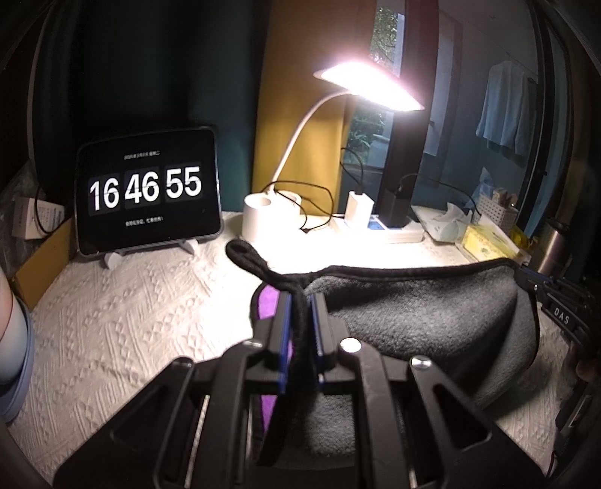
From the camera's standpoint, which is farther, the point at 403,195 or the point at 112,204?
the point at 403,195

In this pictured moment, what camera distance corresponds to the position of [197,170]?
32.7 centimetres

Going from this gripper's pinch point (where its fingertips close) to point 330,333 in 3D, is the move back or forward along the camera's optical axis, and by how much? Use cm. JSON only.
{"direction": "back", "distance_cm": 4.7}

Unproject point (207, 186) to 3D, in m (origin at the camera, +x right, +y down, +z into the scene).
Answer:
(-0.144, -0.090, 0.337)

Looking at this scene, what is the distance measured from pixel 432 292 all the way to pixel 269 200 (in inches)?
10.49

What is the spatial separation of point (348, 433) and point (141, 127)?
1.524 feet

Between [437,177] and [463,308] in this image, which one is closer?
[463,308]

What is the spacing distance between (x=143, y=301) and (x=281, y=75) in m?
0.365

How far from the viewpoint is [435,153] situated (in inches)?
74.72

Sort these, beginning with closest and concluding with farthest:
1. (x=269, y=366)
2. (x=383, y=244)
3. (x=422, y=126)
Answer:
(x=269, y=366) < (x=383, y=244) < (x=422, y=126)

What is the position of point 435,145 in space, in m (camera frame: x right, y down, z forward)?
(1.381, -0.990, 1.881)

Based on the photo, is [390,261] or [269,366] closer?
[269,366]

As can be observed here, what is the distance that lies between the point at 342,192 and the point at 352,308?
35.5 centimetres

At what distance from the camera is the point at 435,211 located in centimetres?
47.5

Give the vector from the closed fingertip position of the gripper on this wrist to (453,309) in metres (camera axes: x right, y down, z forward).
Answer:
(0.114, 0.014, 0.006)

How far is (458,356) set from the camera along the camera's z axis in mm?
124

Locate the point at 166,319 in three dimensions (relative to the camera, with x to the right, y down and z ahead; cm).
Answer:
(-14.7, 8.4, 21.5)

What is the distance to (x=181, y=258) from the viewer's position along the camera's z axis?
30.6cm

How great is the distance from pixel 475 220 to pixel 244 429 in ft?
2.143

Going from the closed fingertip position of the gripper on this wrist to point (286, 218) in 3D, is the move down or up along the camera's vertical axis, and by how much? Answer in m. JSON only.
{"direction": "up", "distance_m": 0.072}

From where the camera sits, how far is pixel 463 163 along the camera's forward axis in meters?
1.759

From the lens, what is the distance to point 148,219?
29.4 cm

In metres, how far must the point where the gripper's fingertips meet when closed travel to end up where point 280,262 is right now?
0.200

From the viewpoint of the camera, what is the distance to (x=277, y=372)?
7.0cm

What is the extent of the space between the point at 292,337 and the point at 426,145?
100.68 inches

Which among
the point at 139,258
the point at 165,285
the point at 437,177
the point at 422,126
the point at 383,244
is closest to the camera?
the point at 165,285

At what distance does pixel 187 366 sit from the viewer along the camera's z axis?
0.213ft
